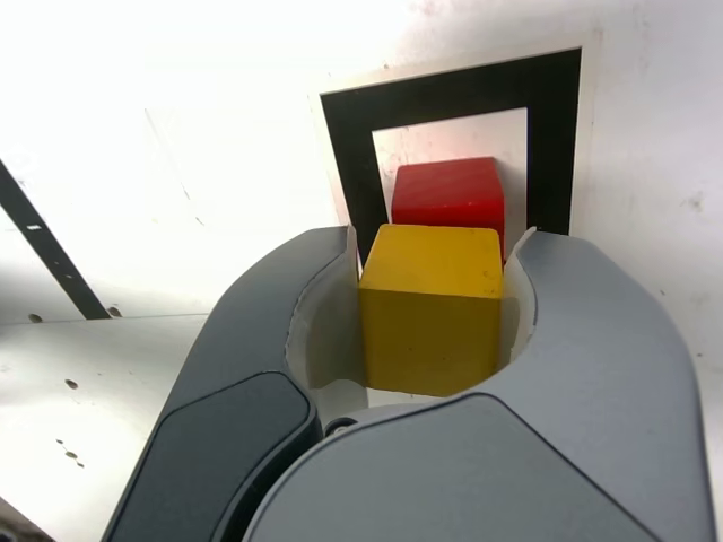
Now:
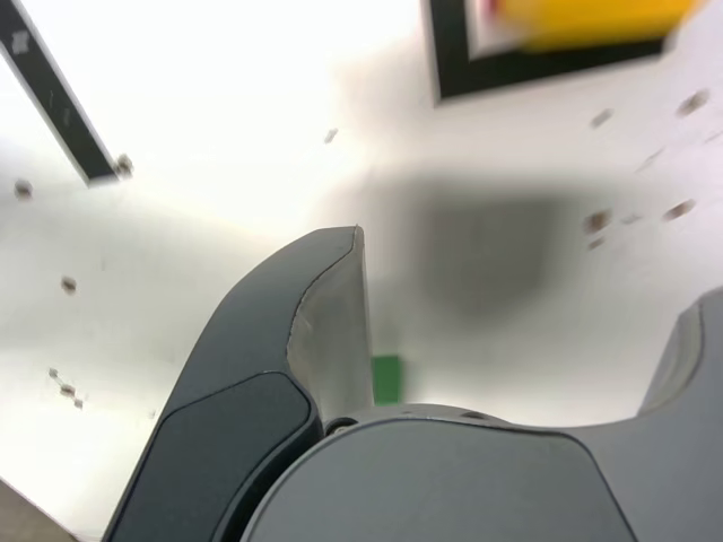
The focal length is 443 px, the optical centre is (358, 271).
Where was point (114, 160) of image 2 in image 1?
[106, 305]
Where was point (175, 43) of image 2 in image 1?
[151, 235]
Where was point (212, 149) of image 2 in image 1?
[185, 306]
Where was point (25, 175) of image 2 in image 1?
[36, 310]
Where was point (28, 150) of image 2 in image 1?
[38, 293]
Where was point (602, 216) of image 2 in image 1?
hidden
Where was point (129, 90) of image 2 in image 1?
[116, 262]
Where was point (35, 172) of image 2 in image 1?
[44, 308]
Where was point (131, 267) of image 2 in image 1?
[122, 376]
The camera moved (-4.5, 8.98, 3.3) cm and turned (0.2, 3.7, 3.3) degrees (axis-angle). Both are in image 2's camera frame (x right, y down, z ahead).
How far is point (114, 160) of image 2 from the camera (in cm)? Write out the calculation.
Match in image 1: (106, 305)
Lens distortion: small
Without the rotation = (106, 305) rotated by (-0.2, -3.7, -3.3) degrees = (69, 324)
Parallax in y = 324 − 160 = 164 px
Pixels from centre = 324 − 271 = 53 px
Depth = (focal length × move down − pixels from centre × move ahead) ÷ parallax = (443 × 8.98 − 53 × 3.3) ÷ 164 = (3978.14 − 174.9) ÷ 164 = 3803.24 ÷ 164 = 23.2 cm
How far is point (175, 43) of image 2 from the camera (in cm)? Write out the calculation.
Match in image 1: (151, 235)
Lens distortion: small
Without the rotation = (151, 235) rotated by (-0.2, -3.7, -3.3) degrees = (113, 249)
Parallax in y = 249 − 43 = 206 px
Pixels from centre = 249 − 271 = -22 px
Depth = (focal length × move down − pixels from centre × move ahead) ÷ parallax = (443 × 8.98 − (-22) × 3.3) ÷ 206 = (3978.14 − (-72.6)) ÷ 206 = 4050.74 ÷ 206 = 19.7 cm
